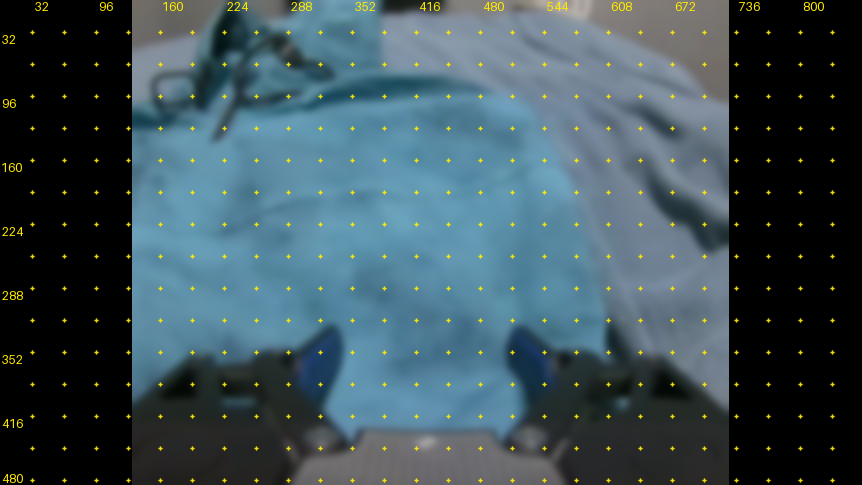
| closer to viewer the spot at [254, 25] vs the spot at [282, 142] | The spot at [282, 142] |
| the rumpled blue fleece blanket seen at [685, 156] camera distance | 0.267m |
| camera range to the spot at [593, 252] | 0.192m |
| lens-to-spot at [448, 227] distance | 0.206m |
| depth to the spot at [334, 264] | 0.185m |
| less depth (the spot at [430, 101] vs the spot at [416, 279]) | The spot at [416, 279] |
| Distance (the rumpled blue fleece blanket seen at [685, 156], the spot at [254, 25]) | 0.535m |
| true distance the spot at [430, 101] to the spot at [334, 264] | 0.189m |
